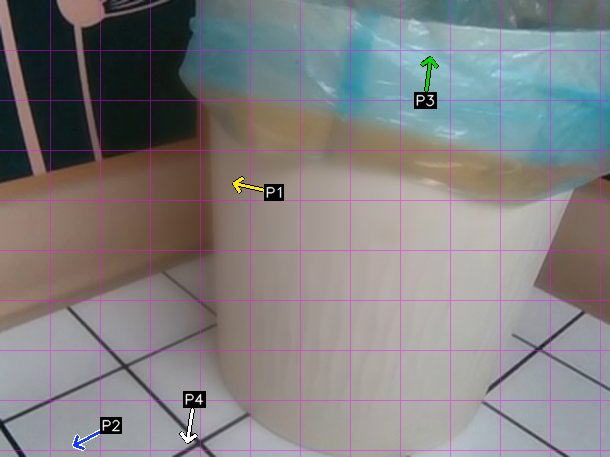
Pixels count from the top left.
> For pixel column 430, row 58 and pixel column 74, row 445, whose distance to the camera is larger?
Looks like pixel column 74, row 445.
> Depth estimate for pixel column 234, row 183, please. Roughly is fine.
About 39 cm from the camera.
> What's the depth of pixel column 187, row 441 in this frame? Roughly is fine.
Roughly 44 cm from the viewpoint.
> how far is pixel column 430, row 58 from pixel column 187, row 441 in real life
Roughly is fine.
Just about 31 cm.
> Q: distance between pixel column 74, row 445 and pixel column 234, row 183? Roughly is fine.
Just about 21 cm.
